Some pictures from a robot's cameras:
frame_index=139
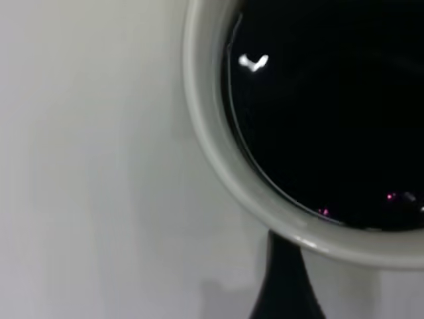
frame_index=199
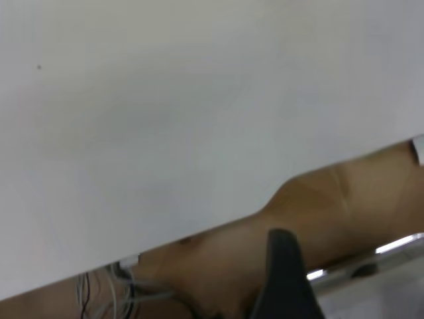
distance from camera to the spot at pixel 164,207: 17.8 in.
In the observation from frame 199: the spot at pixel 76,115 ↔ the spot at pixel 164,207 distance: 5.8 in.
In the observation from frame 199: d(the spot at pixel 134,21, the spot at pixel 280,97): 7.8 in.
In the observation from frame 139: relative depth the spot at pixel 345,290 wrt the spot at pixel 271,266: 2.8 in.
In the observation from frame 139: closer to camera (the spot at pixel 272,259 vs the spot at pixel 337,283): The spot at pixel 272,259.
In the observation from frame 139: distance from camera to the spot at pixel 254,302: 3.4 in.
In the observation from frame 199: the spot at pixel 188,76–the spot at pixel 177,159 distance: 4.0 in.
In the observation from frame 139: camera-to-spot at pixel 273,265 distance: 4.1 in.
